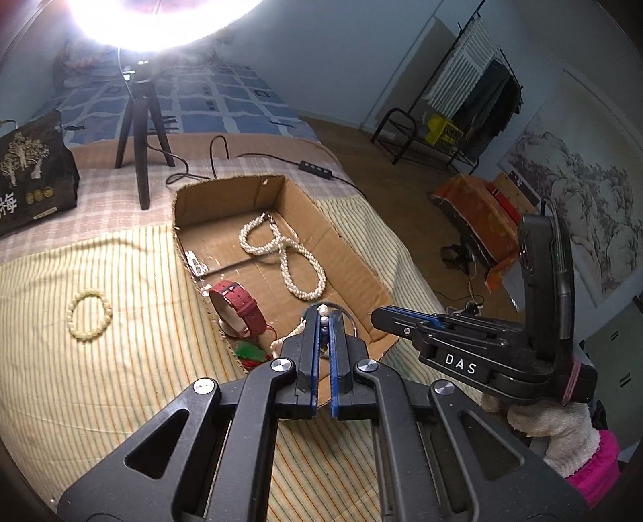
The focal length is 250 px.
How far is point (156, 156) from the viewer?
34.8 centimetres

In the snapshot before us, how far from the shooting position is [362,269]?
291 mm

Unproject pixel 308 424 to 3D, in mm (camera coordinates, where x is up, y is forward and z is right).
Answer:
(-170, 203, -14)

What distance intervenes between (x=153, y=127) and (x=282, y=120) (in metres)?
0.39

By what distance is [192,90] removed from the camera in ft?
2.05

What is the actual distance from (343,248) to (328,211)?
137mm

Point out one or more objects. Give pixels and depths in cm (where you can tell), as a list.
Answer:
- open cardboard box [353, 257]: 29.5 cm
- red-strapped watch [241, 309]: 19.4 cm
- white pearl rope necklace [297, 277]
- black bag [32, 169]
- tripod [138, 133]: 22.9 cm
- cream bead necklace [281, 341]

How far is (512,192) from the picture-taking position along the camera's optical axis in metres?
1.39

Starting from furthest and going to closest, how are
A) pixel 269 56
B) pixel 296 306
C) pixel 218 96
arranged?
pixel 269 56 → pixel 218 96 → pixel 296 306

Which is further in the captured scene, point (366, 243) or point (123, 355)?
point (366, 243)

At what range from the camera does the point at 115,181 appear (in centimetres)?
27.7

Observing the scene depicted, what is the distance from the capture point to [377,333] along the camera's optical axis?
285 mm

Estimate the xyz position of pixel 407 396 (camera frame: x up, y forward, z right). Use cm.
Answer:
(-4.2, 6.1, 2.5)

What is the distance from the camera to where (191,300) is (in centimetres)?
23.6

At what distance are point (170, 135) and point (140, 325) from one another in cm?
39.5

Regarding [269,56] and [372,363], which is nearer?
[372,363]

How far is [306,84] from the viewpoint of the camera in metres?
1.49

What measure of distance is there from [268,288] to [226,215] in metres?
0.12
